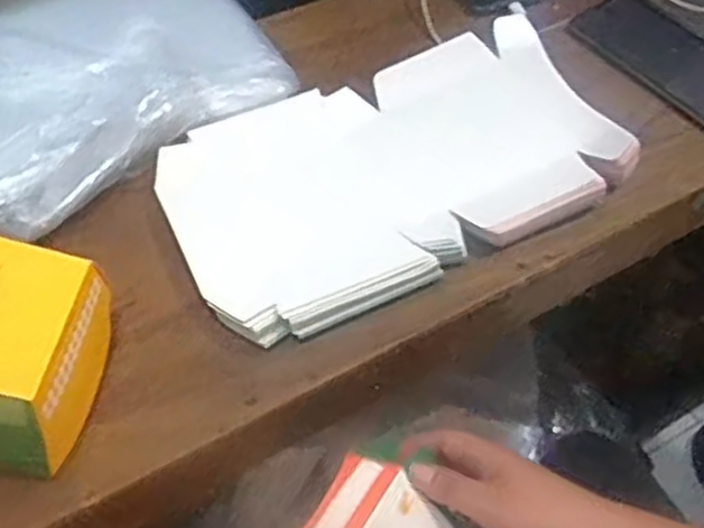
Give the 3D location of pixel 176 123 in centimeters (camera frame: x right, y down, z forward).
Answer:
(-13.0, -10.4, 60.0)

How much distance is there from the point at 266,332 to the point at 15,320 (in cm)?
14.7

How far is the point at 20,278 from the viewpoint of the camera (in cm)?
44.9

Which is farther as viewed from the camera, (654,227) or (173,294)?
(654,227)

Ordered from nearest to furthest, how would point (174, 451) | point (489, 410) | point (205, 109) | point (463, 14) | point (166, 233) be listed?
point (174, 451)
point (166, 233)
point (205, 109)
point (463, 14)
point (489, 410)

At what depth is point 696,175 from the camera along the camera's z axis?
1.988ft

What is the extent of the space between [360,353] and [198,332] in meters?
0.108

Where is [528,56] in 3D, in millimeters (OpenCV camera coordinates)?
(139, -163, 628)

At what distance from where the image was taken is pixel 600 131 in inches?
23.00

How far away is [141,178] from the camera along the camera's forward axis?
58.6 cm

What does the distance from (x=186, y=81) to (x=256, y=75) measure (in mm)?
54

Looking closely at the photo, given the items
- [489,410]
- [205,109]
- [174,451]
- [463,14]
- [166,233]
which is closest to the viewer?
[174,451]

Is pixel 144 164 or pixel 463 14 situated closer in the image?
pixel 144 164

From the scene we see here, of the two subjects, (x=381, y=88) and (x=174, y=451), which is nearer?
(x=174, y=451)

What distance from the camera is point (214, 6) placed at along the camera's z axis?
2.280 feet

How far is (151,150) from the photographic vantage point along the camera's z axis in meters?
0.594

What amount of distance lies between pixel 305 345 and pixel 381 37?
32.4 centimetres

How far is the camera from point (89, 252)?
22.00 inches

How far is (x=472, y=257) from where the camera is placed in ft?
1.827

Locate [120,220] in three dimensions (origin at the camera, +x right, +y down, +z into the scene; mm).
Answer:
(-162, -31, 569)

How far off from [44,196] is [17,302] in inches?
5.67

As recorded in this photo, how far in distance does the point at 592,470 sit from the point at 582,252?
0.417m

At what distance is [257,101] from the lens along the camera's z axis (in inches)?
24.54
